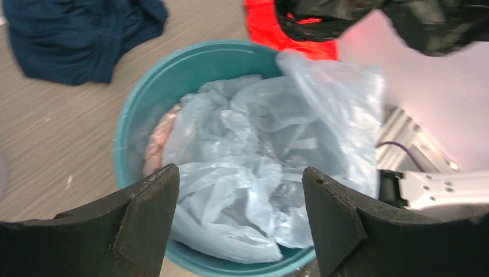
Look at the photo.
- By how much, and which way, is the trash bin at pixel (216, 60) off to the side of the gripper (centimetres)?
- Left by 3.0 centimetres
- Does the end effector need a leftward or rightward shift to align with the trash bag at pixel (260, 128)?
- Right
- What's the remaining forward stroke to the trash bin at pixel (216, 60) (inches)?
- Roughly 6.9 inches
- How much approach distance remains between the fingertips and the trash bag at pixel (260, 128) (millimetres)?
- Roughly 140 millimetres
